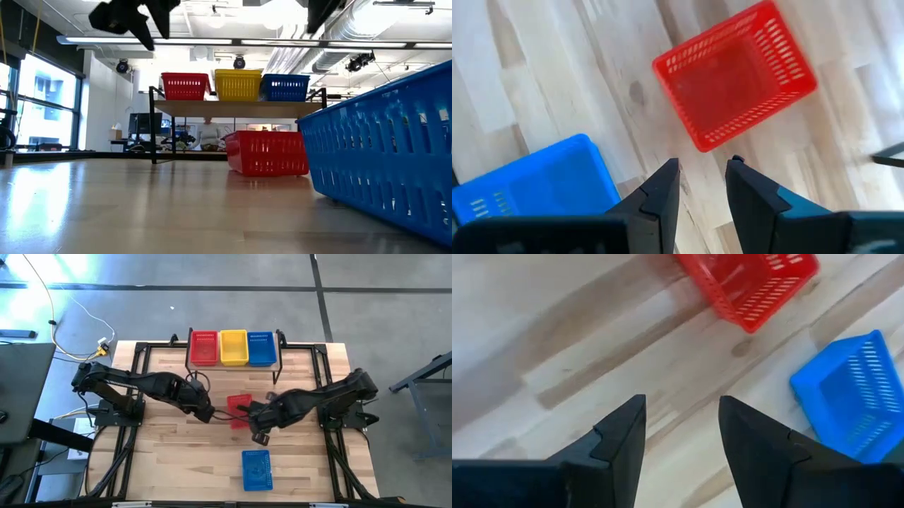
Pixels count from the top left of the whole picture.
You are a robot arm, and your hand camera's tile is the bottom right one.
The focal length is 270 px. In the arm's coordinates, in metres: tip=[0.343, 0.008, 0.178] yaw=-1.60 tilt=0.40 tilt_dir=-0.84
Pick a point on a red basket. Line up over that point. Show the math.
Red basket: at (740, 266)
Going straight down, the gripper lands at: (619, 366)
Gap right in the picture ≈ 0.147 m
Gap up in the picture ≈ 0.118 m
Picture right, in the arm's axes = (cos(yaw), sin(yaw)) = (cos(-1.60), sin(-1.60)) = (-0.029, -1.000)
Picture up, in the arm's axes = (-sin(yaw), cos(yaw)) = (1.000, -0.029)
Move = gap right × picture right + gap up × picture up = 0.147 × (-0.029, -1.000) + 0.118 × (1.000, -0.029) = (0.114, -0.150) m
New position = tip + move = (0.343, 0.008) + (0.114, -0.150) = (0.457, -0.142) m
Distance to move = √(0.114² + (-0.150)²) = 0.188 m
Lined up before the move (within 0.02 m)? 0.188 ≥ 0.02, so no
